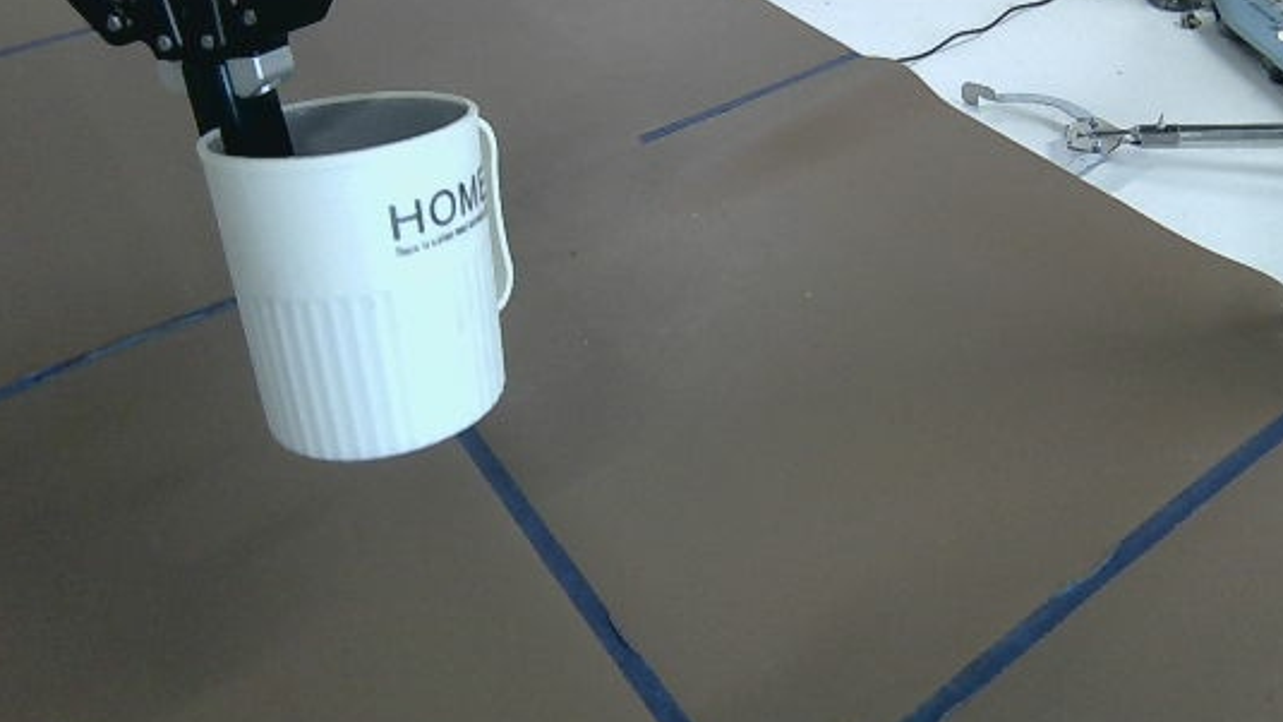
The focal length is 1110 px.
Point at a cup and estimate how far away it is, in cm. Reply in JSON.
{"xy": [368, 248], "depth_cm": 34.3}
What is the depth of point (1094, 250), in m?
0.64
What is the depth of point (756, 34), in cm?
85.8
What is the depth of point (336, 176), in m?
0.33
